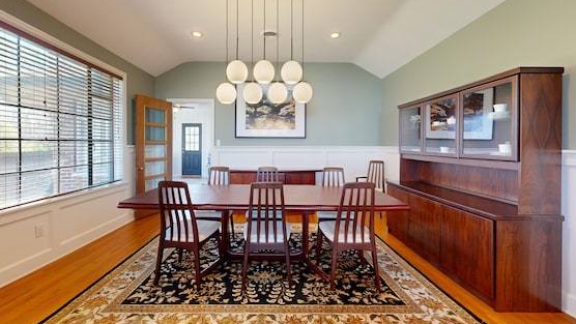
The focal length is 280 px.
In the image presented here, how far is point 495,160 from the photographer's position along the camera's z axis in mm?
2295

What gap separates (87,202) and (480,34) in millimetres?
4828

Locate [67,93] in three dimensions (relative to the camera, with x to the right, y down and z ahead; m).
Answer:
(-2.51, -0.78, 3.07)

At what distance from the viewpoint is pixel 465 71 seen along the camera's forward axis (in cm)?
332

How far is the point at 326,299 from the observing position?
218cm

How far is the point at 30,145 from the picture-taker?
2.57 metres

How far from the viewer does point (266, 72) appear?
8.60ft

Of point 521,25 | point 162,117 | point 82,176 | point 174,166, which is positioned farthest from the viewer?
point 174,166

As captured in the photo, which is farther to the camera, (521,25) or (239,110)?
(239,110)

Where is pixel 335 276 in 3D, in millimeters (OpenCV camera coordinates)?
(409, 1016, 2469)

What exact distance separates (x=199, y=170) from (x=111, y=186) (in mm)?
6164

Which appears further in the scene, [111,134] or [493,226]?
[111,134]

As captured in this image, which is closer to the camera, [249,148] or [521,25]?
[521,25]

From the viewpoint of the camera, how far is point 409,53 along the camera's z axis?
4.36 meters

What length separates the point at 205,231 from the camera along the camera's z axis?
8.11 feet

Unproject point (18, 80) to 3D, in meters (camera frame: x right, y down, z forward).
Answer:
(-2.45, -0.74, 2.43)

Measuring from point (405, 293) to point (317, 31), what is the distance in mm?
3515

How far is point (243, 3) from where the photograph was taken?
10.9 feet

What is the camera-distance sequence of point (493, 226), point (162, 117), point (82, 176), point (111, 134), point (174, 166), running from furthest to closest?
point (174, 166), point (162, 117), point (111, 134), point (82, 176), point (493, 226)

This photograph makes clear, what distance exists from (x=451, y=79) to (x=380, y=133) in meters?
2.08

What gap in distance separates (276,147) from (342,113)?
1.48 metres

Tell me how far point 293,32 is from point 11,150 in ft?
11.7

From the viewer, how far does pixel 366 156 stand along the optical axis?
18.6ft
